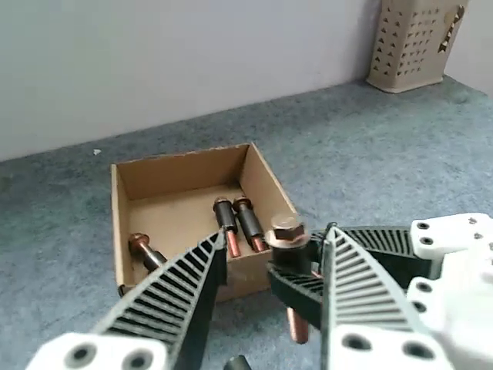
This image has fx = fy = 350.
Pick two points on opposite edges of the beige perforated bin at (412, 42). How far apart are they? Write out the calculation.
True size ~ 14.5 cm
Edge pixels: (375, 35), (450, 50)
Size in pixels = sqrt((450 - 375)**2 + (50 - 35)**2) = 76 px
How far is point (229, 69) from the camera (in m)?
0.527
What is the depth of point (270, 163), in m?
0.452
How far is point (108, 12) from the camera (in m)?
0.409
